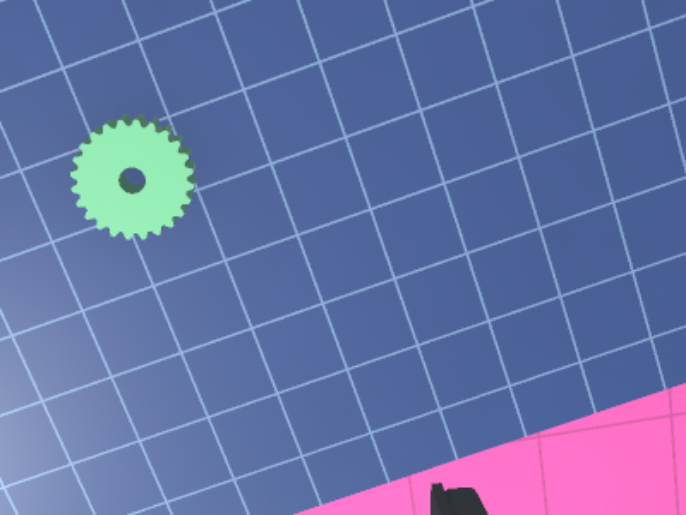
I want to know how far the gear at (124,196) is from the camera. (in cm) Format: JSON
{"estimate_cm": 27.7}

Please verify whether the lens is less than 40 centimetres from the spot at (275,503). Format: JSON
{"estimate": true}

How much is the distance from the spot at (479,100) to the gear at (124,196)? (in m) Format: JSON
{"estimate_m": 0.113}

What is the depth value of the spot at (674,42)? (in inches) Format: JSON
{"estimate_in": 11.4}

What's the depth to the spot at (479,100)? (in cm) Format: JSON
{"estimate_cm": 28.9}

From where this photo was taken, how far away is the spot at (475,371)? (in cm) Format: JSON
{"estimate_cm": 31.6}

